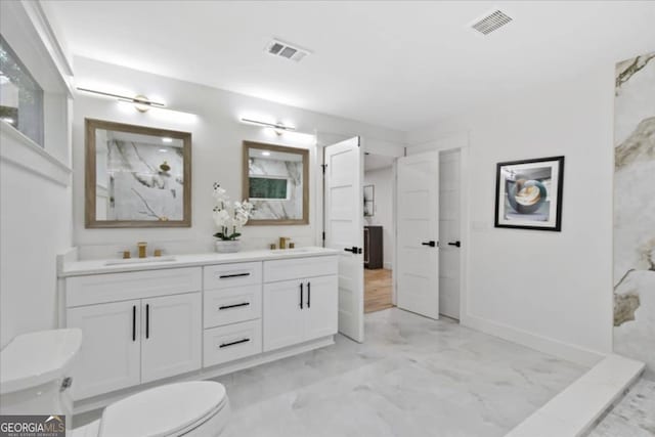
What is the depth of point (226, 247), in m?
2.88
